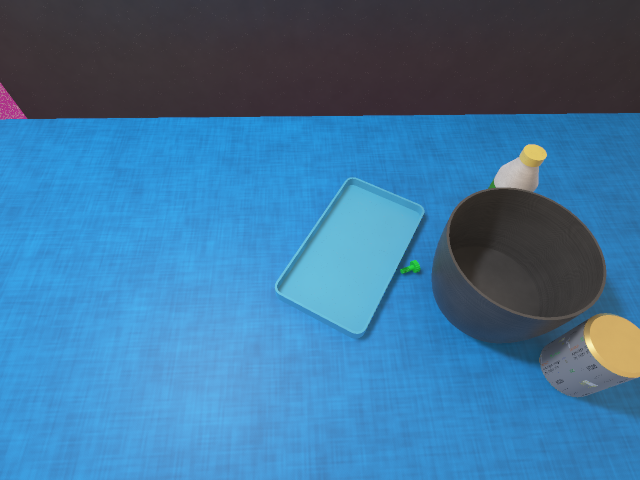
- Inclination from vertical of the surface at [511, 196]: 0 deg
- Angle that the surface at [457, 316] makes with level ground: 80 deg
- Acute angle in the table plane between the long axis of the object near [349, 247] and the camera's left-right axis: 61 deg
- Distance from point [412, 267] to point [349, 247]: 10.2 centimetres
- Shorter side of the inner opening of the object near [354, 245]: 13.8 centimetres
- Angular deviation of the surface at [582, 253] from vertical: 1 deg
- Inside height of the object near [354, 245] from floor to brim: 1.6 centimetres
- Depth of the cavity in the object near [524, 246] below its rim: 12.5 centimetres
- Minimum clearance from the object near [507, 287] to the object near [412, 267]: 1.7 centimetres
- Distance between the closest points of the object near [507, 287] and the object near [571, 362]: 1.0 centimetres
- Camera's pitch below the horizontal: 57 deg
